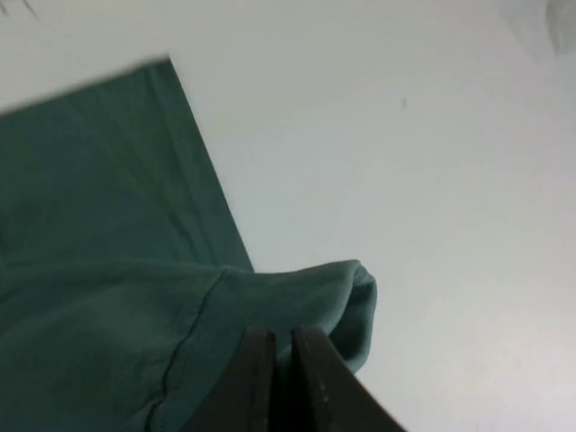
| the spot at <24, 247> depth value | 349mm |
| line length the spot at <24, 247> to the spot at <424, 49> | 319mm |
| the spot at <442, 188> camera range | 381mm |
| the spot at <536, 27> camera distance | 423mm |
